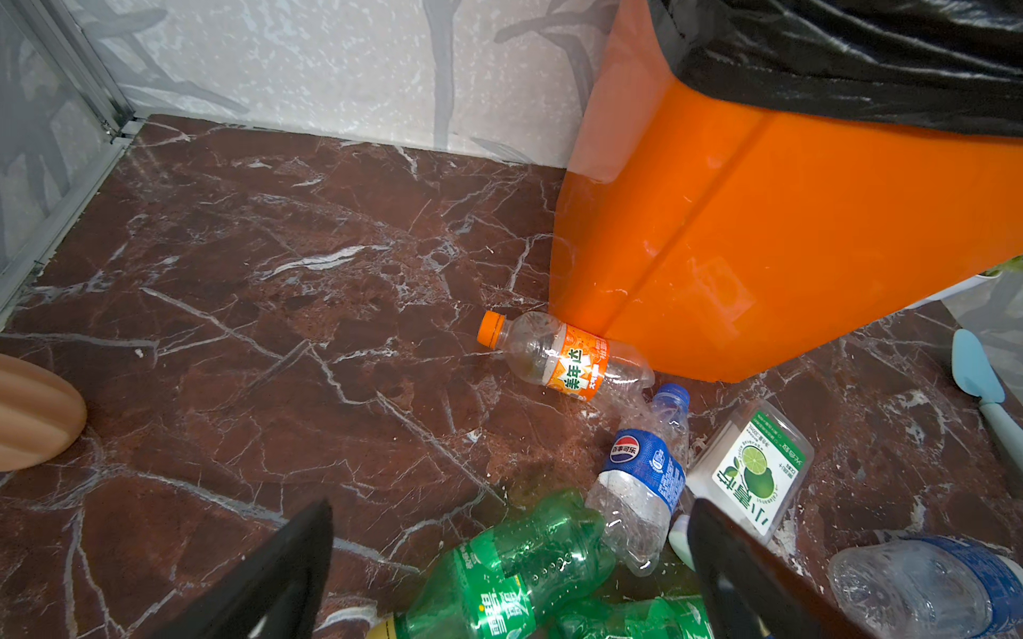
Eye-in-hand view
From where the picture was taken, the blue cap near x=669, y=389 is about 346 millimeters away.
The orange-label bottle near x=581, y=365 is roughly 42 millimeters across.
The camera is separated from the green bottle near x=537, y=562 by 226 millimeters.
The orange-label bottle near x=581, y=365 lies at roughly 304 millimeters from the camera.
